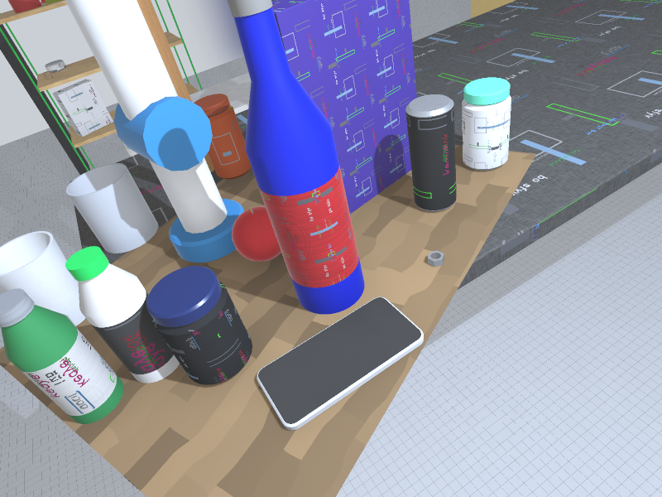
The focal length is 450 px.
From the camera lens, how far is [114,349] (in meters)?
0.416

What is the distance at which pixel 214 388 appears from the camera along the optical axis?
0.425 meters

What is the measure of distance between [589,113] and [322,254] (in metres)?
0.518

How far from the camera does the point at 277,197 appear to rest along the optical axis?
1.247ft

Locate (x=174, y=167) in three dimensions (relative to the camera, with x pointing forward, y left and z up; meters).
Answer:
(0.495, 0.174, 0.089)

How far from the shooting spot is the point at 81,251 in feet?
1.262

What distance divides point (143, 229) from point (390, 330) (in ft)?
1.319

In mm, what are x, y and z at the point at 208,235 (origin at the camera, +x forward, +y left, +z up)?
(563, 155, 16)

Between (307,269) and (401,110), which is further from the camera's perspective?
(401,110)

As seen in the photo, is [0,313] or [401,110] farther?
[401,110]

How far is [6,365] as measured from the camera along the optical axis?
50.7 centimetres

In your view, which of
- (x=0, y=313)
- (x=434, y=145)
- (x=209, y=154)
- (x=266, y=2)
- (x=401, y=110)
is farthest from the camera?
(x=209, y=154)

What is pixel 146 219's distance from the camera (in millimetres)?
641

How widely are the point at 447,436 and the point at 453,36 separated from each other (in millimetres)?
1066

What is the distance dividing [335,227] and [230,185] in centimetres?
37.1

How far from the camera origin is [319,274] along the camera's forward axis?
432 millimetres

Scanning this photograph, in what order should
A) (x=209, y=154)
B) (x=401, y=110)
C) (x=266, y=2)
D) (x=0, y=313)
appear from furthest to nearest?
(x=209, y=154) > (x=401, y=110) > (x=0, y=313) > (x=266, y=2)

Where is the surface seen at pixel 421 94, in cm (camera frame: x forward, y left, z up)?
(85.4, -17.3, 29.5)

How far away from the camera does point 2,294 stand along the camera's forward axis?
0.363 m

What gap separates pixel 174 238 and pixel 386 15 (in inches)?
14.68

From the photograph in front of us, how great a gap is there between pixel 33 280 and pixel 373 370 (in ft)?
1.219

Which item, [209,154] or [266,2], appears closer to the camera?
[266,2]

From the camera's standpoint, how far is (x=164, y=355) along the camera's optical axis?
1.432ft
